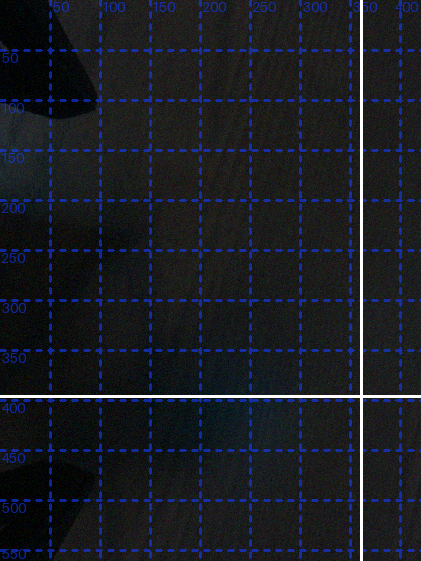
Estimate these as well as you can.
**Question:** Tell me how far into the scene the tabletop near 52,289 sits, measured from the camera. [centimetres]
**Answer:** 16.2

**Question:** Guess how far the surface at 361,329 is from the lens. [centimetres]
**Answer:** 23.5

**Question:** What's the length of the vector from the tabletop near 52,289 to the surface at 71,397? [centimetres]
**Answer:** 4.8

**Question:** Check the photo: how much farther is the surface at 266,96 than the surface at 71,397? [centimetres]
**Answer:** 4.6

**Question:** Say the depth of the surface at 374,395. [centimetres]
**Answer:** 23.9

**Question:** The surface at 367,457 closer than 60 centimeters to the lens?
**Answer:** Yep.

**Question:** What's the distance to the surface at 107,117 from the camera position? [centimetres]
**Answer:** 17.4

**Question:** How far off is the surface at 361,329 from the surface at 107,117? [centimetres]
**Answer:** 18.6

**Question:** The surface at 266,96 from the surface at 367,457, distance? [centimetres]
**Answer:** 22.5

